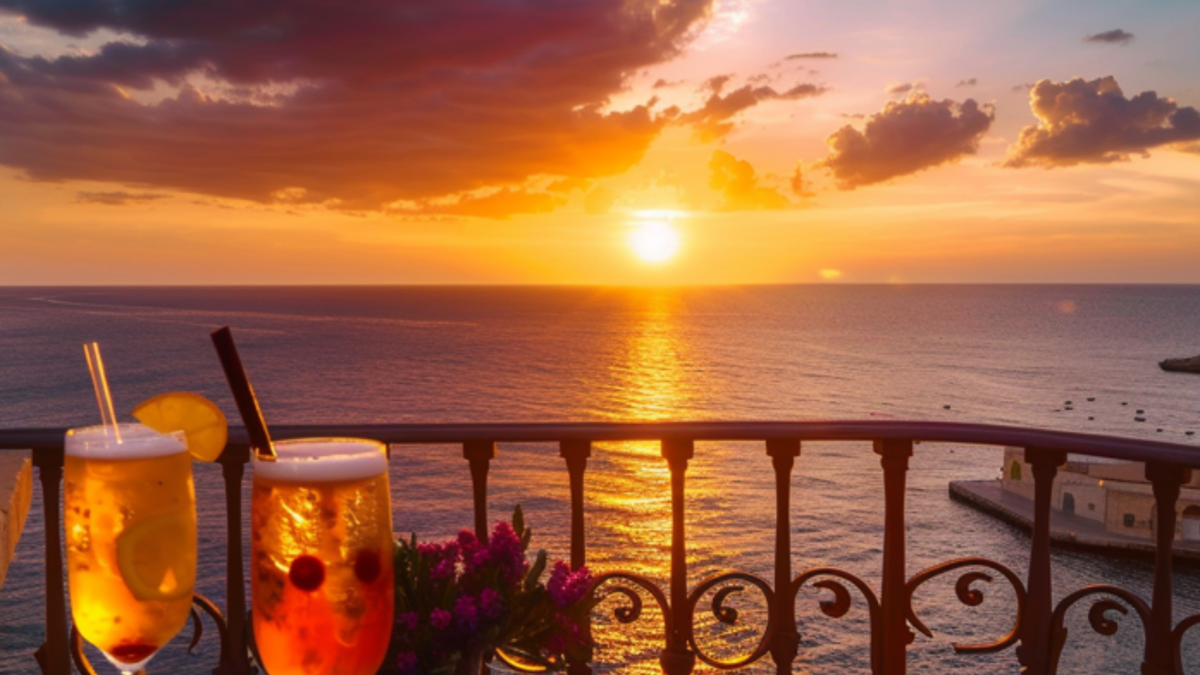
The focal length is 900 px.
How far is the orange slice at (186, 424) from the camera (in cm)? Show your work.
Endpoints: (142, 401), (221, 453)
Physical size ≈ 13.3 cm
Apparent size = √((221 − 142)² + (453 − 401)²) = 95 px
Distance from the camera = focal length × physical size / apparent size = 900 × 13.3 / 95 = 126.0 cm
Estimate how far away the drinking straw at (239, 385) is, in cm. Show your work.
Endpoints: (218, 327), (268, 460)
Physical size ≈ 17.3 cm
Apparent size = √((268 − 218)² + (460 − 327)²) = 142 px
Distance from the camera = focal length × physical size / apparent size = 900 × 17.3 / 142 = 109.6 cm
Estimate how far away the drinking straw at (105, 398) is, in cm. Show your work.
Endpoints: (89, 341), (115, 442)
Physical size ≈ 13.8 cm
Apparent size = √((115 − 89)² + (442 − 341)²) = 104 px
Distance from the camera = focal length × physical size / apparent size = 900 × 13.8 / 104 = 119.4 cm
